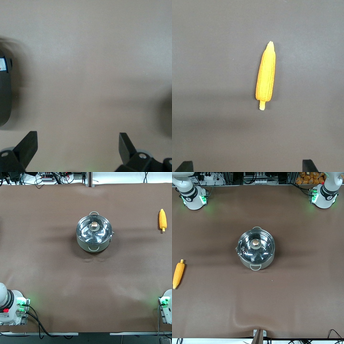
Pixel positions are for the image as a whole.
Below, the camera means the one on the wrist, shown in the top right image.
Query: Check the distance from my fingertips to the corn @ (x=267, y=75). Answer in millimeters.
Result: 400
